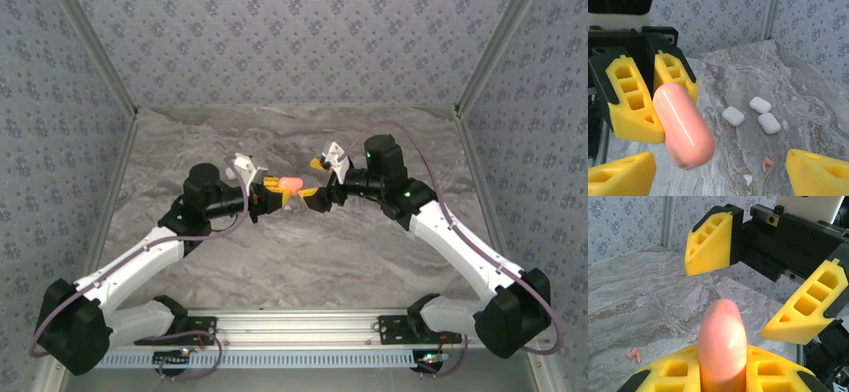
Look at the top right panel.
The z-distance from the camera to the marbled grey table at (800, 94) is 508 millimetres.
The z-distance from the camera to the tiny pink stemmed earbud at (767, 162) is 351 millimetres.
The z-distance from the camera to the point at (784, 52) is 689 millimetres.
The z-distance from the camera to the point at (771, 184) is 329 millimetres.
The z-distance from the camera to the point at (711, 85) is 547 millimetres.
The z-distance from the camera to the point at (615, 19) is 130 millimetres.
